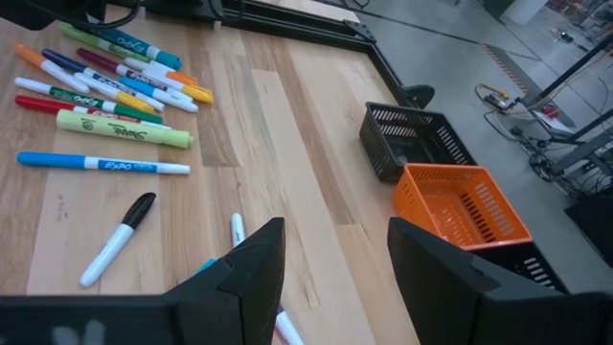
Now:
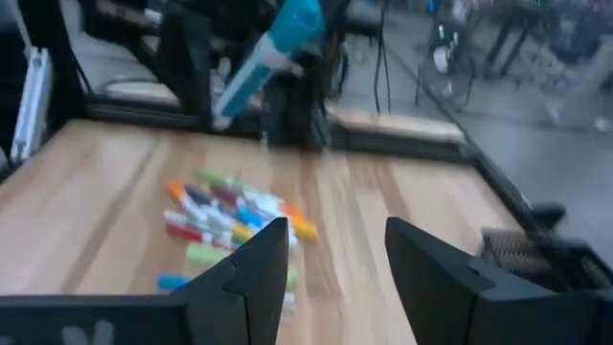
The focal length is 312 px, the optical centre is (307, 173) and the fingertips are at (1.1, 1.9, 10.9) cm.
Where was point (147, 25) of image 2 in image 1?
out of view
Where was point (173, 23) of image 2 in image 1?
out of view
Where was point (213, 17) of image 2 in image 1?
out of view
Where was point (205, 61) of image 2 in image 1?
out of view
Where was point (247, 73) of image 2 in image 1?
out of view
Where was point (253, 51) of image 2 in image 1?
out of view
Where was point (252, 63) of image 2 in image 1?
out of view
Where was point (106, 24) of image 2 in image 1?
out of view
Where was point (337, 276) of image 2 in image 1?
[233, 147]
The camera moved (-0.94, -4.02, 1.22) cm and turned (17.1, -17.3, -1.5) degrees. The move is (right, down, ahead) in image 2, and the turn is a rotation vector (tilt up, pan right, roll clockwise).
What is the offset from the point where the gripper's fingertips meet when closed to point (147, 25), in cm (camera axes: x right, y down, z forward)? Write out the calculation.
In image 1: out of view, so can't triangulate
Depth ≈ 22.6 cm
Right of the camera ≈ -11.8 cm
Down from the camera ≈ -10.9 cm
Offset = (right, down, depth) - fingertips = (-11.8, -10.9, 22.6) - (1.1, 1.9, 10.9) = (-12.9, -12.8, 11.7) cm
Between the fingers? no
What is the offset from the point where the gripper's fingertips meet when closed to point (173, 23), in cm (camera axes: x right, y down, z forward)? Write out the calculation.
In image 1: out of view, so can't triangulate
Depth ≈ 21.3 cm
Right of the camera ≈ -9.3 cm
Down from the camera ≈ -10.4 cm
Offset = (right, down, depth) - fingertips = (-9.3, -10.4, 21.3) - (1.1, 1.9, 10.9) = (-10.4, -12.3, 10.4) cm
Between the fingers? no
